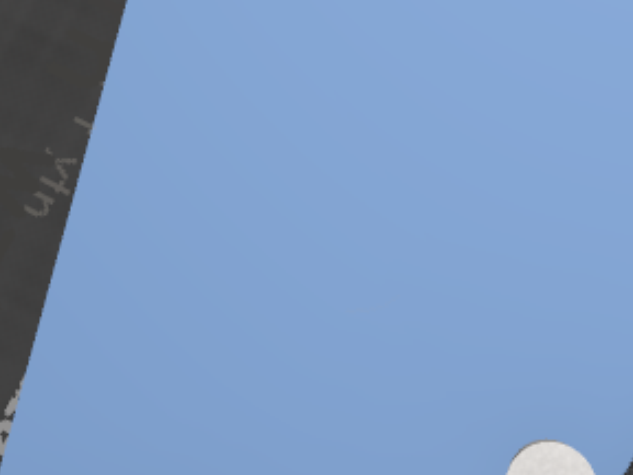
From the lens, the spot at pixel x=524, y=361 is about 195 millimetres away.
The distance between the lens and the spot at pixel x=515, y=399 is 194 millimetres.
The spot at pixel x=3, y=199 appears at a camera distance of 219 millimetres.
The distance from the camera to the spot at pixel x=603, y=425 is 191 millimetres.
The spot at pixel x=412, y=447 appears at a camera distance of 196 millimetres.
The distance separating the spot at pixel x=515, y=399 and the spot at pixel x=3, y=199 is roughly 106 millimetres.
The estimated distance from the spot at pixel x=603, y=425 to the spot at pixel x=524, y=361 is 17 millimetres.
